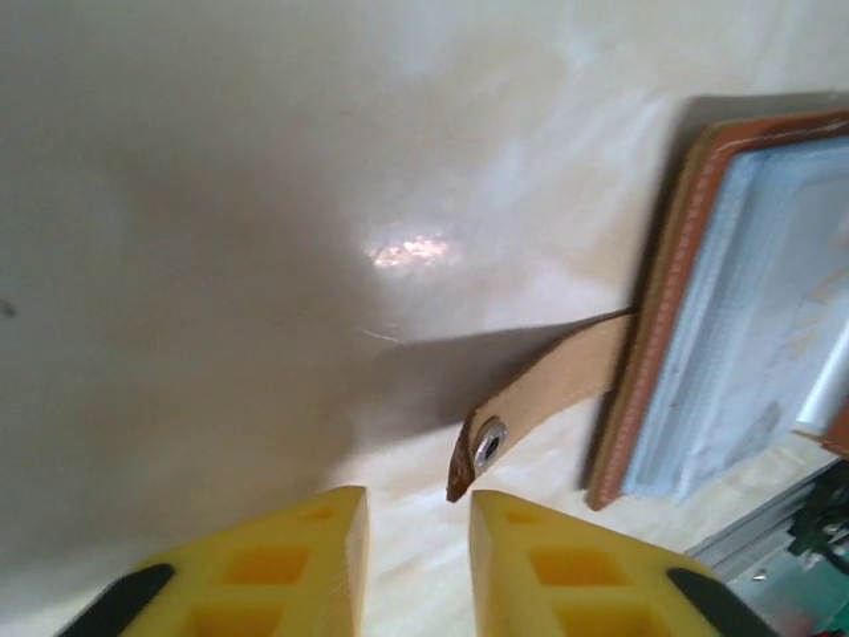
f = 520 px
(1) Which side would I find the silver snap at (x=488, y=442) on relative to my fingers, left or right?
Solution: right
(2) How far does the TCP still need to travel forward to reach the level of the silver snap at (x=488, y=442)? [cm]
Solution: 1.3 cm
